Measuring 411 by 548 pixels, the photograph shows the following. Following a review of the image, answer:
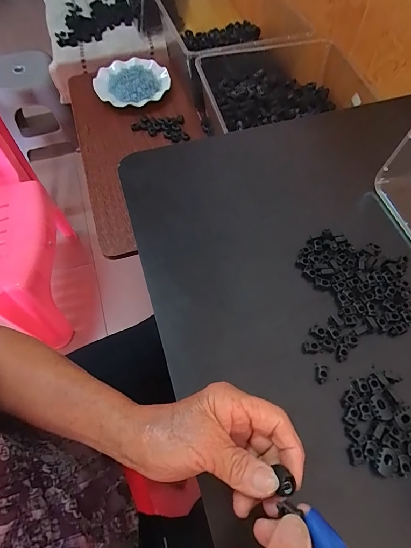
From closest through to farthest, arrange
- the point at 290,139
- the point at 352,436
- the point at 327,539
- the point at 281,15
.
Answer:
the point at 327,539
the point at 352,436
the point at 290,139
the point at 281,15

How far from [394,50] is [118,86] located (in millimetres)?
616

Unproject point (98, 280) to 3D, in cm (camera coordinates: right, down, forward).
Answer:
(-39.3, 2.5, 124.4)

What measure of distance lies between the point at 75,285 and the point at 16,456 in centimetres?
99.1

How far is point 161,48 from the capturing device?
1.031 meters

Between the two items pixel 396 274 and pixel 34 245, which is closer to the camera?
pixel 396 274

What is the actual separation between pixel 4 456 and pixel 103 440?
0.284 feet

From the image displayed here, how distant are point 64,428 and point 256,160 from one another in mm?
371

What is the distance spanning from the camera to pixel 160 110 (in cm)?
86.7

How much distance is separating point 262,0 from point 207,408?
114.8cm

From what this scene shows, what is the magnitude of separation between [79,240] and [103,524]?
1.107 m

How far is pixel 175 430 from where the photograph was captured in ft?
0.758

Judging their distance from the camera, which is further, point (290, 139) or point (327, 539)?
point (290, 139)

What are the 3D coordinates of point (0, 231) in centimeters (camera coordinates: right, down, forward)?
(-59.0, -12.2, 97.3)

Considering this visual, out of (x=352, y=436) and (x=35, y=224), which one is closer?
(x=352, y=436)

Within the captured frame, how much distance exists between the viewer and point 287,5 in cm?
105.7

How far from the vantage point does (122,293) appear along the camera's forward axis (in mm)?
1216

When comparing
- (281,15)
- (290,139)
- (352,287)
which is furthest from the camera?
(281,15)

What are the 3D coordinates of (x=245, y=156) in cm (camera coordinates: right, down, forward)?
(5.2, -15.3, 43.9)

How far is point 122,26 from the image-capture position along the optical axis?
48.73 inches

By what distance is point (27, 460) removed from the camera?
0.995 ft

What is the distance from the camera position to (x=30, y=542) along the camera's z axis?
254mm

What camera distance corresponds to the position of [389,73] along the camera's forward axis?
0.597 meters
